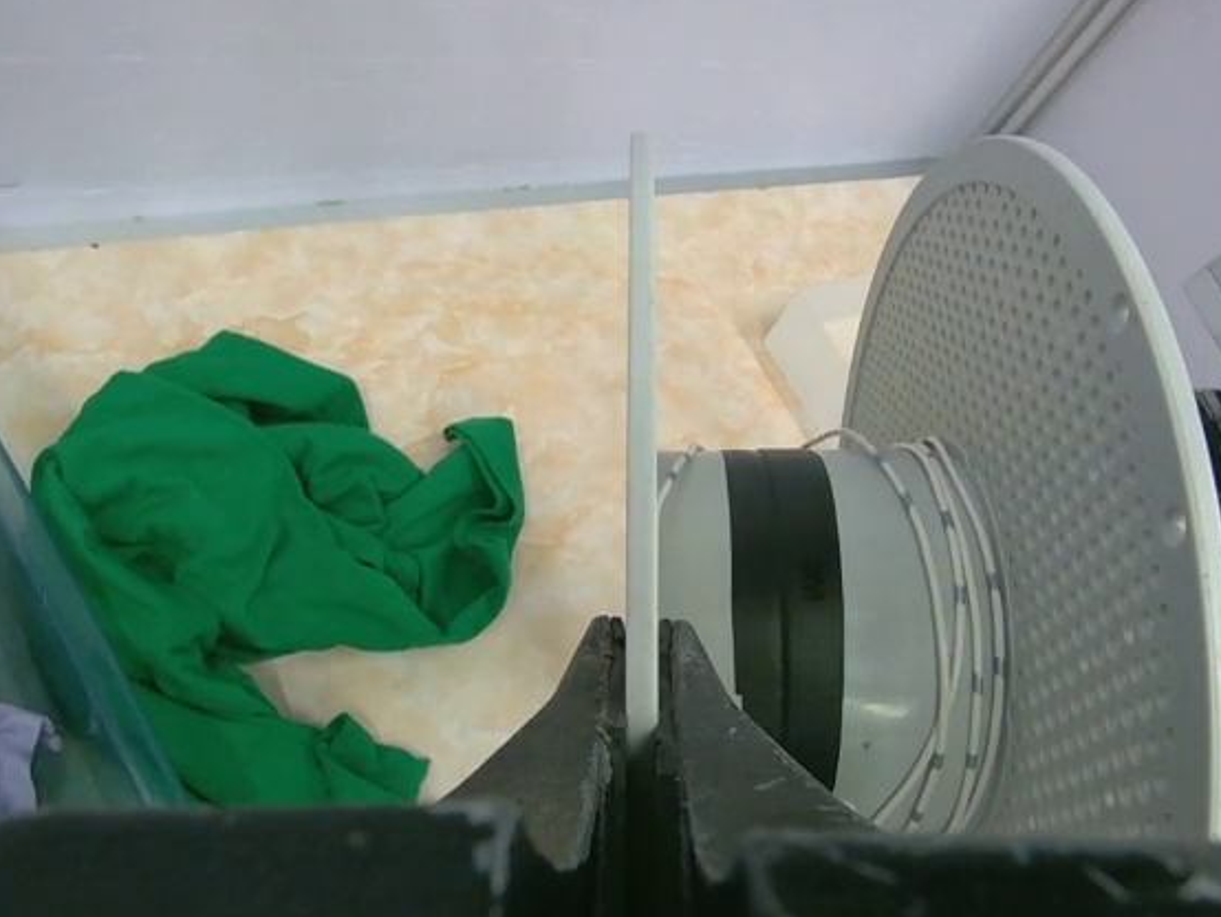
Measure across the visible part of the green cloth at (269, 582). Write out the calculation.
Real size ≈ 19.2 cm
Endpoints: (41, 510), (455, 642)
Apparent size = √((455 − 41)² + (642 − 510)²) = 435 px
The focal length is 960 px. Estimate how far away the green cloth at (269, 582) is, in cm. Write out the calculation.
Depth = focal length × real size ÷ apparent size = 960 × 19.2 ÷ 435 = 42.4 cm
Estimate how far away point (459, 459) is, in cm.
53.0
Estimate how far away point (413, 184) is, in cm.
65.2
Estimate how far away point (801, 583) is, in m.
0.159
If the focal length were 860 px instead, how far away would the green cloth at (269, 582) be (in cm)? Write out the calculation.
Depth = focal length × real size ÷ apparent size = 860 × 19.2 ÷ 435 = 38.0 cm
